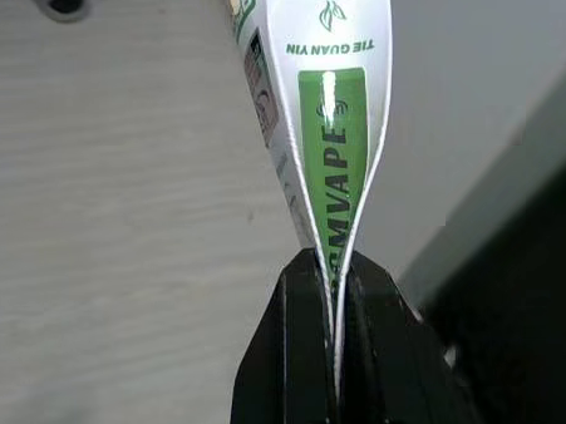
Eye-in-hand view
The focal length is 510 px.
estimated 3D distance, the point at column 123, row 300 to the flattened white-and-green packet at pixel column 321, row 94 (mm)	804
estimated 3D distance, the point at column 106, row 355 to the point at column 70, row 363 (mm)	55
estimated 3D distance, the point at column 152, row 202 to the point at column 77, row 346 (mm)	274
